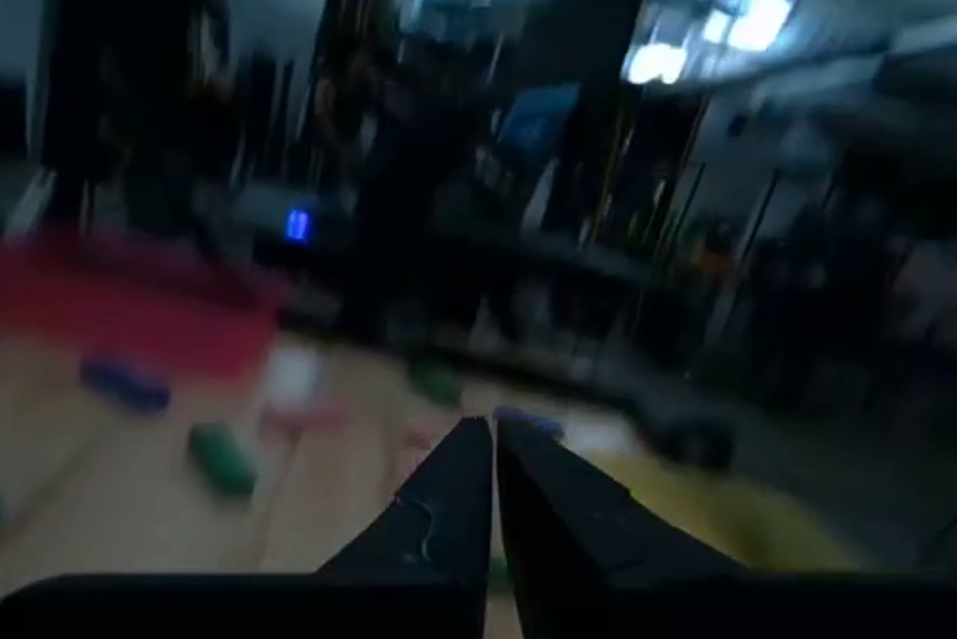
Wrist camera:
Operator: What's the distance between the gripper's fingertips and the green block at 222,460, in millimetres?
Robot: 353
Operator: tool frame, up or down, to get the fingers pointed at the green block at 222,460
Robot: down
